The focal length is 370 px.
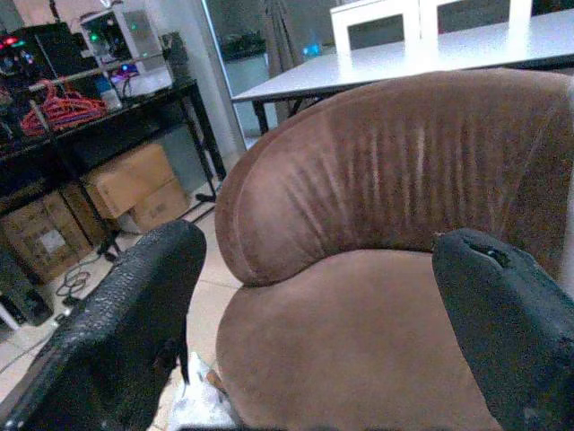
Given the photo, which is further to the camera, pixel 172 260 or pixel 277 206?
pixel 277 206

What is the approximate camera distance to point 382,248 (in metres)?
0.871

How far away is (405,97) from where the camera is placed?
788 mm

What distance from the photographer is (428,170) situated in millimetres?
757

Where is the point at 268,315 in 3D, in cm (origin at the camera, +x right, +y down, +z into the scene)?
(-4.5, 20.1, 74.4)

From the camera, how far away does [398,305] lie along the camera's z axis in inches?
26.63

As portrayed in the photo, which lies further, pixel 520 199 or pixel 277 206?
pixel 277 206

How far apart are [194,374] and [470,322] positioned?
28.97 inches

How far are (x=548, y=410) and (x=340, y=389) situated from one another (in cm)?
55.2

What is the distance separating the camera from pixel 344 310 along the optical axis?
2.280 feet

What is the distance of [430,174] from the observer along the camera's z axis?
0.756 m

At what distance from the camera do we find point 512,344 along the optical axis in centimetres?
6.7

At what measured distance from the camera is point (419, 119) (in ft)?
2.507

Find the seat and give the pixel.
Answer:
(360, 351)

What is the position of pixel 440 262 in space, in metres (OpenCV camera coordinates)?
(0.040, 0.012, 0.097)

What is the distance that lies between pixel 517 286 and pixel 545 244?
0.664 meters

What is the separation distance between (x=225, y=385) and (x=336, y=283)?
0.979 feet

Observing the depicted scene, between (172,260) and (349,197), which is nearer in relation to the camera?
(172,260)
